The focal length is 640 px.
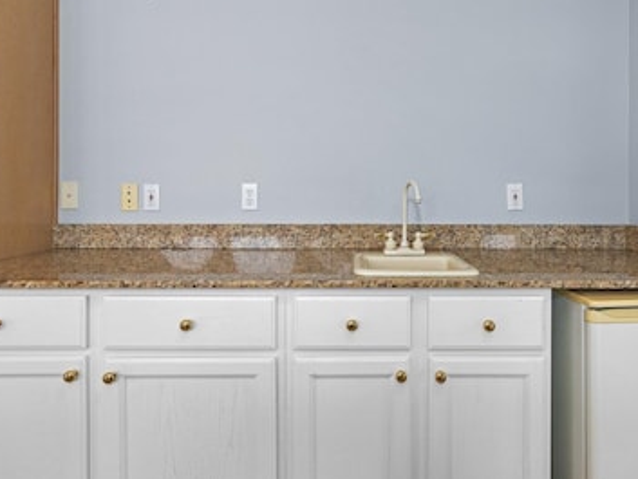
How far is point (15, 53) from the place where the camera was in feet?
7.33

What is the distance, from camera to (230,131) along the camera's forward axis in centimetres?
253

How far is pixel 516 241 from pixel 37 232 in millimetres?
1832

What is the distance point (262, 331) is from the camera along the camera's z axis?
1.82 meters

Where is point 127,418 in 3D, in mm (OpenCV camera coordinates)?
(-534, 497, 1861)

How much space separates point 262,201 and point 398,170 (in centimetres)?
55

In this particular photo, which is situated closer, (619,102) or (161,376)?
(161,376)

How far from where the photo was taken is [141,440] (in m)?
1.86

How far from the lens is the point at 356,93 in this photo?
8.20 ft

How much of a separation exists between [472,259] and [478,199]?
0.35 meters

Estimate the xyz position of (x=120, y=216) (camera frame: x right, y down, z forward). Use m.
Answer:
(-0.78, -0.10, 2.57)

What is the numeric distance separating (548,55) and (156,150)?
5.26 ft

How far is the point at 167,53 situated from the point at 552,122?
1552mm

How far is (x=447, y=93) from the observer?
2.49 metres

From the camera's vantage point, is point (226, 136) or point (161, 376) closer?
point (161, 376)

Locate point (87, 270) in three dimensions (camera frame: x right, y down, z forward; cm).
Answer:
(-71, 9, 201)

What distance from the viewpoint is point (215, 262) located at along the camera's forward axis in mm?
2142

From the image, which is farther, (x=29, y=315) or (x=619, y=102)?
(x=619, y=102)

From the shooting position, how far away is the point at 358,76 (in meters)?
2.50

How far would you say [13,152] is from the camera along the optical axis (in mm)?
2256

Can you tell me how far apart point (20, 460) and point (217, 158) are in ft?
4.01
